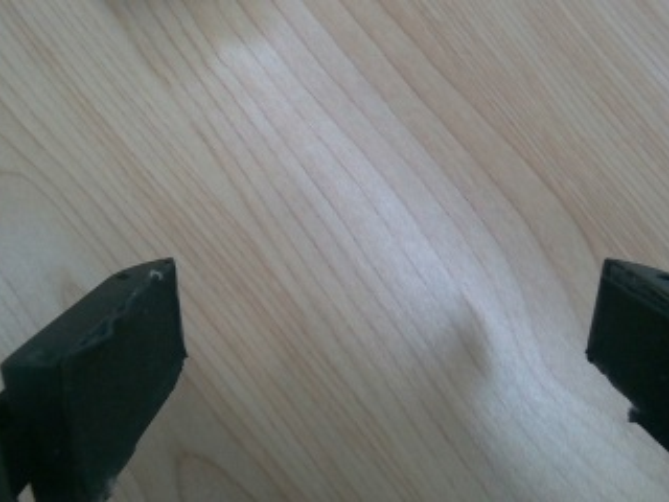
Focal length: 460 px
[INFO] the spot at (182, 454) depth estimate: 122 mm.
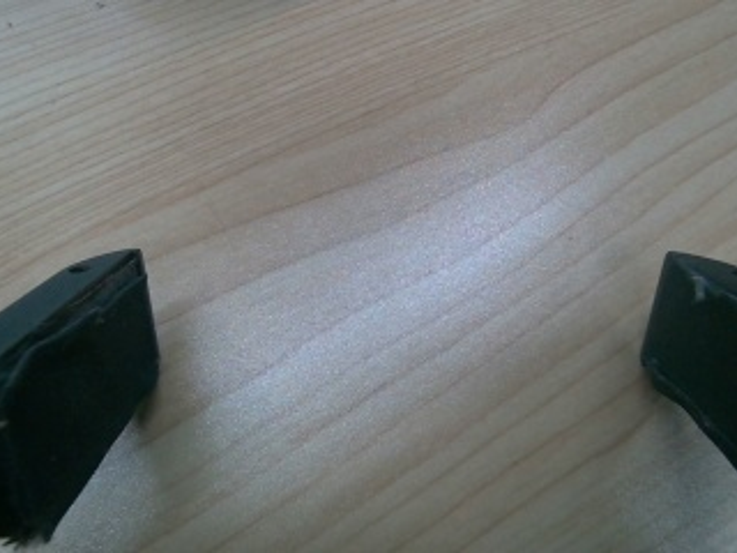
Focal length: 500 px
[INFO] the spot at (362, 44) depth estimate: 127 mm.
